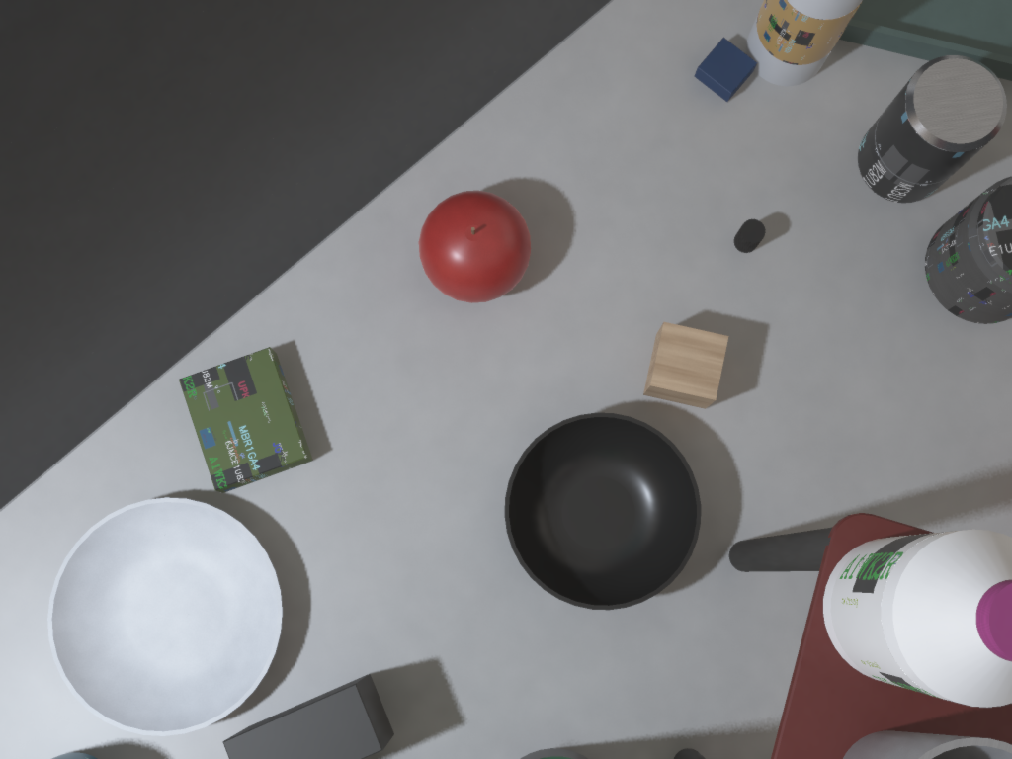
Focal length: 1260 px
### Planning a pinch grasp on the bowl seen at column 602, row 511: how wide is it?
Roughly 5.2 inches.

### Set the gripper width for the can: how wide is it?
It measures about 2.5 inches.

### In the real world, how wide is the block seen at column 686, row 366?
My estimate is 1.9 inches.

